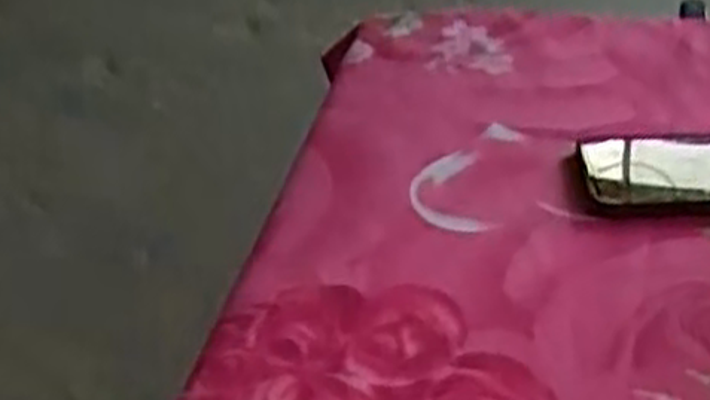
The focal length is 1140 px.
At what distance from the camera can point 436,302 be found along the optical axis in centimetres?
55.5

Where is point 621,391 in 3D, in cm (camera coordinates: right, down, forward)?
(11.8, 8.5, 49.8)

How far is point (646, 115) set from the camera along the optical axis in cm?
68.4

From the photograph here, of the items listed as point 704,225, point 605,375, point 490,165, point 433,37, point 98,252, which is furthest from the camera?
point 98,252

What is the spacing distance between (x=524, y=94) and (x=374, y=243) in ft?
0.564

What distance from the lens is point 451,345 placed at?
53.2cm

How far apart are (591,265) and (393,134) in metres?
0.167

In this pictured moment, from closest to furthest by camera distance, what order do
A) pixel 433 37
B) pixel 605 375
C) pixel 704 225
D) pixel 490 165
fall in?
pixel 605 375 → pixel 704 225 → pixel 490 165 → pixel 433 37

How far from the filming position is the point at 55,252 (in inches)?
66.97

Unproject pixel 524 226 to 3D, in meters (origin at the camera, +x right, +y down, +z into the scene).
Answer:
(0.090, 0.014, 0.603)

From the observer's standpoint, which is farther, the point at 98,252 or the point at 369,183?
the point at 98,252

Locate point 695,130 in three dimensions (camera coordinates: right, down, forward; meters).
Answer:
(0.202, -0.041, 0.668)

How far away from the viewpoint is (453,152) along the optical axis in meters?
0.660

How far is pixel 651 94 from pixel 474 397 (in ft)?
0.945

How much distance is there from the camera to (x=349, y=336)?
541 mm

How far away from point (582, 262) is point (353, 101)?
8.42 inches

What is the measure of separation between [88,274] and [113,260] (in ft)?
0.186

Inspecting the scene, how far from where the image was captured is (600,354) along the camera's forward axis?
20.32 inches

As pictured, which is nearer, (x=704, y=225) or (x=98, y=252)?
(x=704, y=225)

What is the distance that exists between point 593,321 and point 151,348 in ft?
4.520

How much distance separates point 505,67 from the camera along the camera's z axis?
0.738 m

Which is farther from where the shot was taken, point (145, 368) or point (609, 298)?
point (145, 368)

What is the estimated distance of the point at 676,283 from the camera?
0.555m
